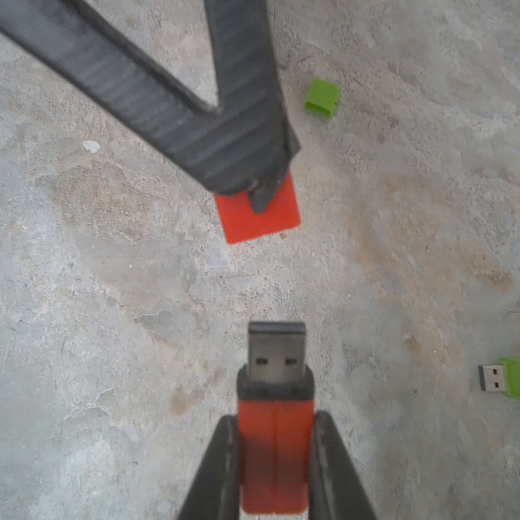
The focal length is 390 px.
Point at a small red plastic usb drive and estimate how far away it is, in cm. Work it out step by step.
Position in the image: (275, 379)
Edge pixels: (237, 417), (313, 417)
Size in pixels = 313 - 237 = 76 px
Physical size ≈ 1.6 cm
Distance from the camera = focal length * physical size / size in pixels = 390 * 1.6 / 76 = 8.2 cm
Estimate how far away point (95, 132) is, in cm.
22.6
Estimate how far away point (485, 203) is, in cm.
23.3
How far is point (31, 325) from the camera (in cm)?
19.9
